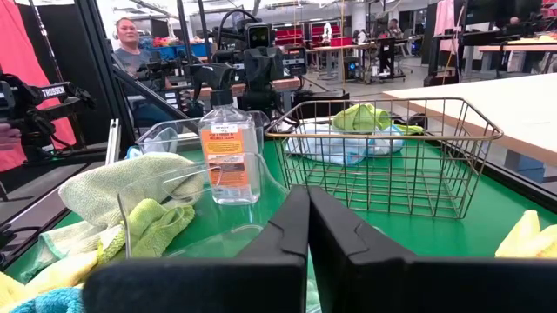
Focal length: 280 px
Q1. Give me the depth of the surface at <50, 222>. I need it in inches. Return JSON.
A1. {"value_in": 18.4}

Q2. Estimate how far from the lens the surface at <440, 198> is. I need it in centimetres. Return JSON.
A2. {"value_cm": 41.8}

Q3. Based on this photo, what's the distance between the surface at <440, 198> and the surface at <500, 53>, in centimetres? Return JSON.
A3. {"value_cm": 406.9}

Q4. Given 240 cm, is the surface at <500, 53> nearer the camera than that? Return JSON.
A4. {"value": false}

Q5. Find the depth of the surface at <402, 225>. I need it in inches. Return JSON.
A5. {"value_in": 14.5}

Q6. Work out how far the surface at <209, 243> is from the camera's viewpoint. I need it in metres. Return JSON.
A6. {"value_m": 0.375}

